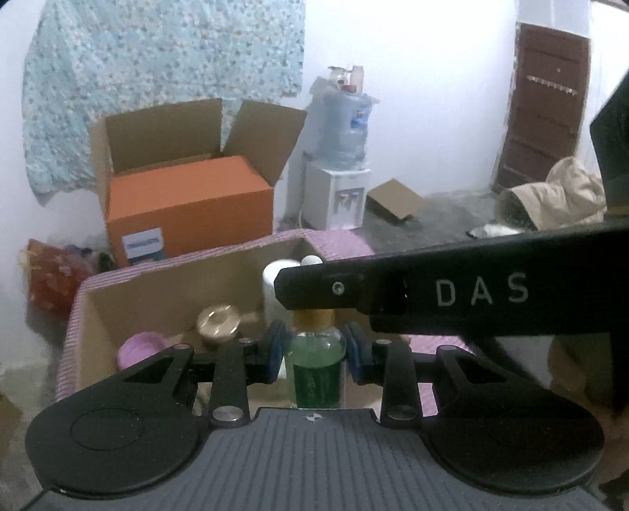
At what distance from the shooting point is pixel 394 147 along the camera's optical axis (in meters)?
1.84

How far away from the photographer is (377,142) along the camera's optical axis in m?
1.76

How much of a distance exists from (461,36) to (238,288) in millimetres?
2408

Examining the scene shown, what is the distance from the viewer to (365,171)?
1511 mm

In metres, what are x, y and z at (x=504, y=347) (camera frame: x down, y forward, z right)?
(0.224, 0.621, 0.482)

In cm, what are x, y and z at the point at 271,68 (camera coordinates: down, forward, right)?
(-91.5, 119.0, -21.1)

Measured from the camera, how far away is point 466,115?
201.8 centimetres

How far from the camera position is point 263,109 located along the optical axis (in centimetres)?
82.5

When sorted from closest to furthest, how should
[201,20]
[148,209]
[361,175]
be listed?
[148,209]
[201,20]
[361,175]

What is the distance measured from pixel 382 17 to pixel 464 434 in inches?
75.85

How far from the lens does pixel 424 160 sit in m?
2.04

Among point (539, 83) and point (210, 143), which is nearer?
point (210, 143)

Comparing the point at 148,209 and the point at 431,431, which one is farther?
the point at 148,209

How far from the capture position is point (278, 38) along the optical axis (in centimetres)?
111.7

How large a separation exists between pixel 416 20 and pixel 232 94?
51.34 inches

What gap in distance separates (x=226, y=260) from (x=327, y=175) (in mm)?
1167

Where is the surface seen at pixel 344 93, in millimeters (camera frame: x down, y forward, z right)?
(-788, 1245, 140)

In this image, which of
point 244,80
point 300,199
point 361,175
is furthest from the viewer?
point 300,199

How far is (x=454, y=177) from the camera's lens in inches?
92.45

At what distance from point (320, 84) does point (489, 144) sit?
1974mm

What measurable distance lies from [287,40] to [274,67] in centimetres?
15.7

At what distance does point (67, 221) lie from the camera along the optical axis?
40.75 inches

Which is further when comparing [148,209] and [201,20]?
[201,20]
